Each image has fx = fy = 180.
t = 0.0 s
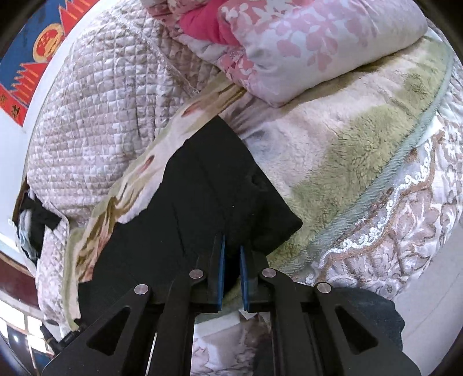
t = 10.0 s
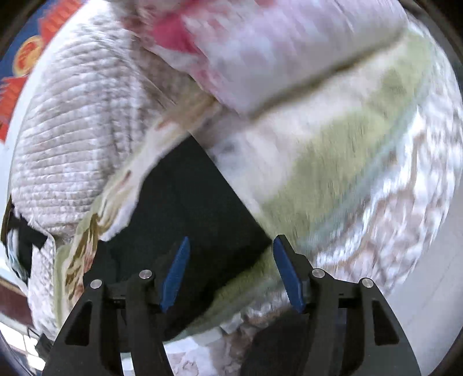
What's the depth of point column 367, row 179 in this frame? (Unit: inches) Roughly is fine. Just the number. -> 4
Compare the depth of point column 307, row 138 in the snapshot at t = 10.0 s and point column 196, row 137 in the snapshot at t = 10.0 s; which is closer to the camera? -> point column 307, row 138 in the snapshot at t = 10.0 s
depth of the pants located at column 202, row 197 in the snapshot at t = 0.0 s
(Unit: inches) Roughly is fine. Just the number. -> 7
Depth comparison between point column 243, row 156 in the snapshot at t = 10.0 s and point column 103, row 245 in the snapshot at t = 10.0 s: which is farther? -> point column 103, row 245 in the snapshot at t = 10.0 s
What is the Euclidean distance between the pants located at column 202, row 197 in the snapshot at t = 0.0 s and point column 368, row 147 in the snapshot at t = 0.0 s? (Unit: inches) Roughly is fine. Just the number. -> 6
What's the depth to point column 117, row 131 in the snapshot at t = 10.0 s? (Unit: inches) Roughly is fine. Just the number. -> 16
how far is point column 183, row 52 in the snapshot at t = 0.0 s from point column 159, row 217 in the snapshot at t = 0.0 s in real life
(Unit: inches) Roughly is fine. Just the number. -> 17
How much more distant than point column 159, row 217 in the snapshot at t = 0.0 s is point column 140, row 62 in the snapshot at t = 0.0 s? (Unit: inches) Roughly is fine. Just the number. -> 5
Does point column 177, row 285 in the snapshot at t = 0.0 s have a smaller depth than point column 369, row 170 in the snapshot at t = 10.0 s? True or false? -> true
